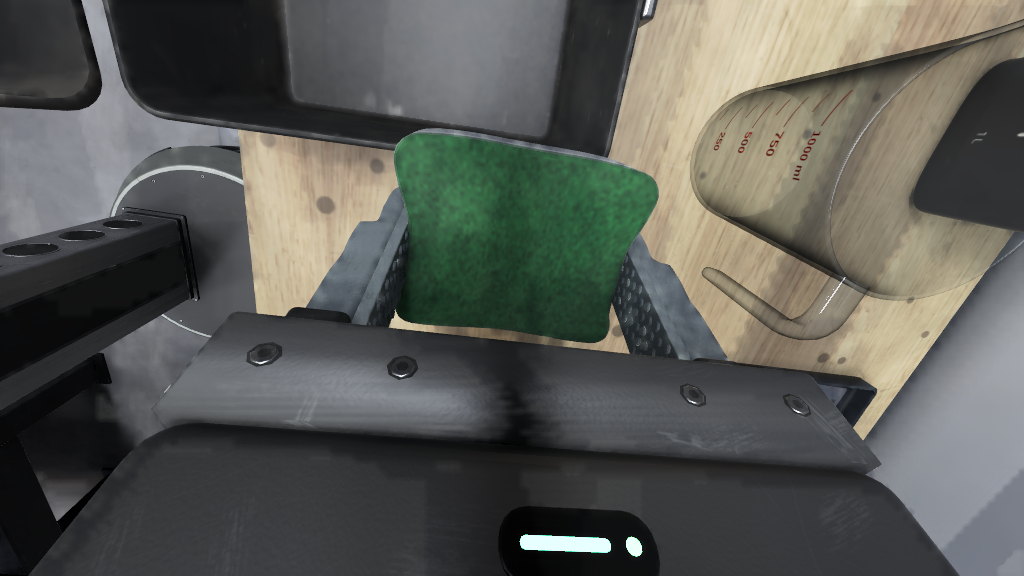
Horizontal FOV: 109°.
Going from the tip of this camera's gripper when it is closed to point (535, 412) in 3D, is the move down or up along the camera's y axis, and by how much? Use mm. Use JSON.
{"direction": "down", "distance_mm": 44}

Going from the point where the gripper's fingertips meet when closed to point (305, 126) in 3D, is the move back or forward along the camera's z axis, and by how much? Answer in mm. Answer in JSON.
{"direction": "forward", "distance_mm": 21}

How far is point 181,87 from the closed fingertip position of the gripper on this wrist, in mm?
173

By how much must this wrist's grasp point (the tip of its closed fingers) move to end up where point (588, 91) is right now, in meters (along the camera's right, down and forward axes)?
(0.040, -0.082, 0.051)

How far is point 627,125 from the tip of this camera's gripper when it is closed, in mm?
189

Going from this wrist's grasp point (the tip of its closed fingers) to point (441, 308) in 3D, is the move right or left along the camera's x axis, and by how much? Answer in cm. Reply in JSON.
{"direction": "left", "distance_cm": 2.7}

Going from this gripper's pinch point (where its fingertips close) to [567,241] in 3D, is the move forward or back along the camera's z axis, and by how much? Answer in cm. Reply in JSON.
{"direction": "back", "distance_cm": 2.4}

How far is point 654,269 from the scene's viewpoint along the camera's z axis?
12.2 cm

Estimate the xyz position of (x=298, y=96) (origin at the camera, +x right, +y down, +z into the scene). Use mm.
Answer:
(-149, -134, 259)

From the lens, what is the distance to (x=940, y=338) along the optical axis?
402 mm

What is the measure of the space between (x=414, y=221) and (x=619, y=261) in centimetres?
7.0

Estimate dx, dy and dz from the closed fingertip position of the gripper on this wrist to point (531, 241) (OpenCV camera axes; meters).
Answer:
(0.005, 0.009, -0.024)

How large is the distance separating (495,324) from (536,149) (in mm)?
64

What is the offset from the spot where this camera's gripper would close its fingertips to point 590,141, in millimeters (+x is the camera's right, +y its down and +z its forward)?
(39, -51, 41)

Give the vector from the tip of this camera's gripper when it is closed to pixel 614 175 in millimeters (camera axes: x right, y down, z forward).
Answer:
(31, -10, -34)

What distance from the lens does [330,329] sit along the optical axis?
0.206 ft

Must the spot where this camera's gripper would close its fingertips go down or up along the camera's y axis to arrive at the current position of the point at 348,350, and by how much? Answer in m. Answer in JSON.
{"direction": "down", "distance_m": 0.035}

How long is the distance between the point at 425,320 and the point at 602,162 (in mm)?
81

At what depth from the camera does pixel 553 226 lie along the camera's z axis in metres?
0.124

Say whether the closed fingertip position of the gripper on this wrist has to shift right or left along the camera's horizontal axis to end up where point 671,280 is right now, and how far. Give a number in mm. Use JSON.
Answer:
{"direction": "right", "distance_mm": 50}
